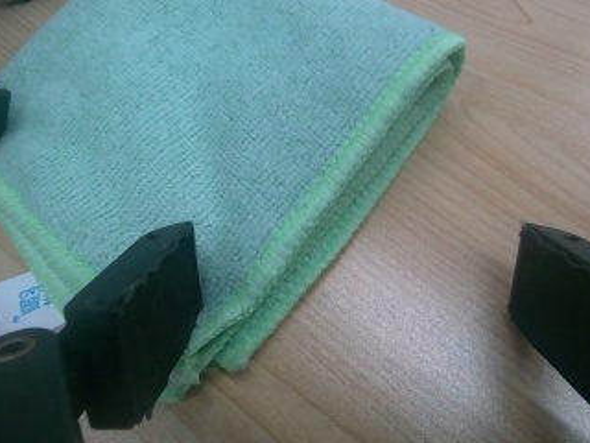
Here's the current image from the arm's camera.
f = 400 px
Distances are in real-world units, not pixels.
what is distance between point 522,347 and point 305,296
The distance is about 5.5 centimeters.
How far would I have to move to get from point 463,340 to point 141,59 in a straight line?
Looks like 11.4 centimeters.
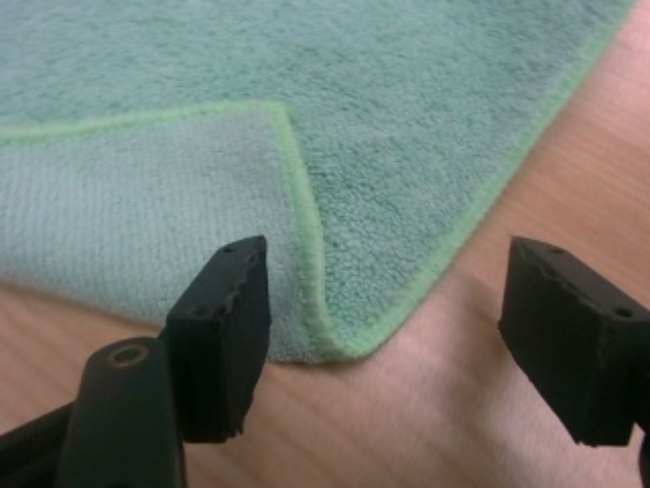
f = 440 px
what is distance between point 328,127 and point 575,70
The distance is about 8.6 centimeters.
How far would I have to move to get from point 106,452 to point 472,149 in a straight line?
Looks like 11.7 centimeters.
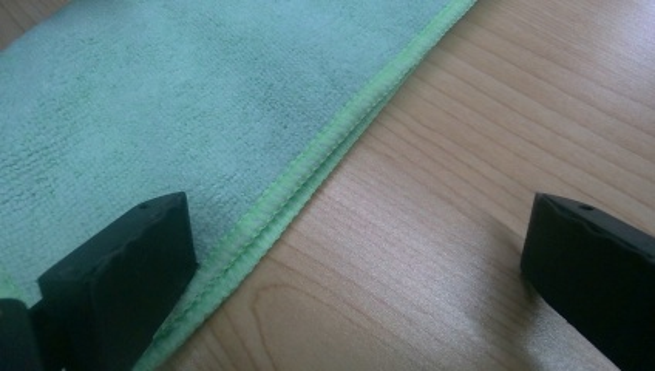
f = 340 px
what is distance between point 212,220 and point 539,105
The distance is about 11.7 centimeters.
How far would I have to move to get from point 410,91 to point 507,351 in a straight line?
Looks like 8.6 centimeters.
